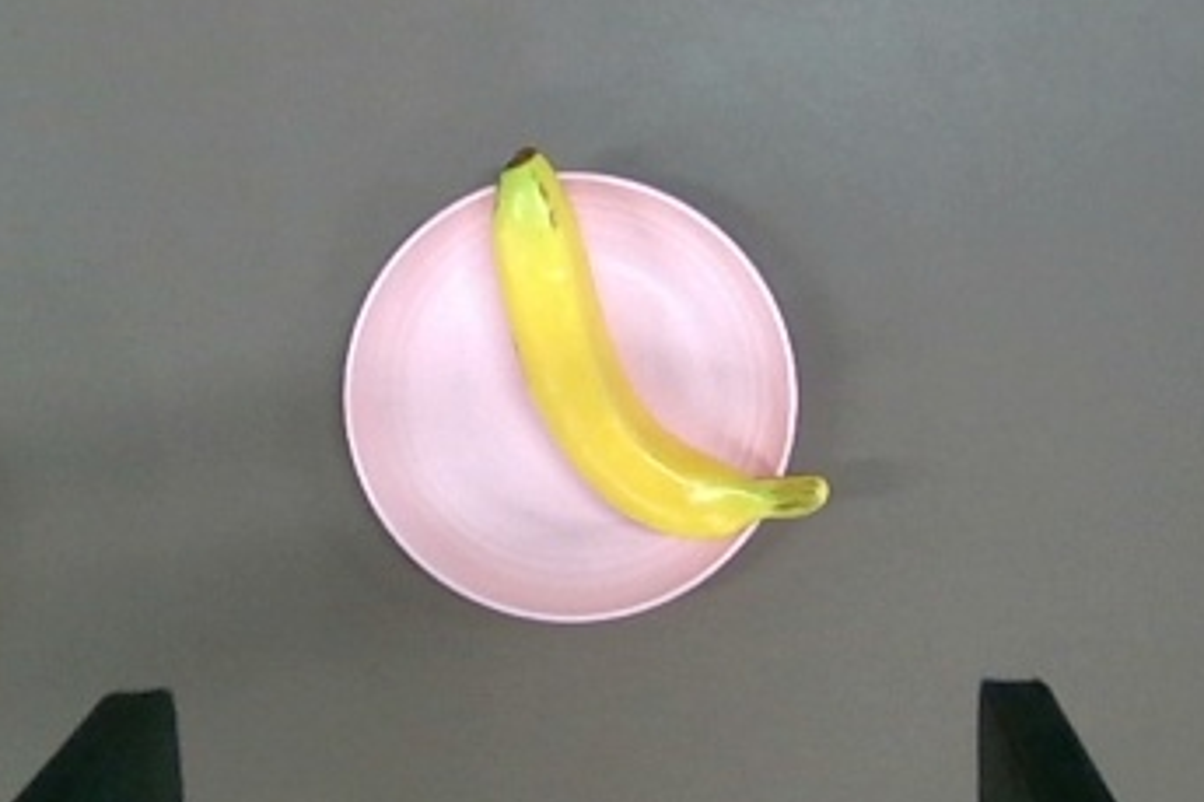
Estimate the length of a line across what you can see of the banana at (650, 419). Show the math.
Physical span ~ 16.5 cm
Edges: (494, 237), (747, 531)
Apparent span = sqrt((747 - 494)**2 + (531 - 237)**2) = 388 px
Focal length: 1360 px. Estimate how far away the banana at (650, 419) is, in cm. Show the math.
Depth = focal length * physical span / apparent span = 1360 * 16.5 / 388 = 57.8 cm
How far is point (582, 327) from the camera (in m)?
0.57
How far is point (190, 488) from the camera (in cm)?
61.6
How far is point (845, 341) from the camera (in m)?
0.61
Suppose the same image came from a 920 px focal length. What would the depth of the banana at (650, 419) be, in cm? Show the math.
Depth = focal length * physical span / apparent span = 920 * 16.5 / 388 = 39.1 cm
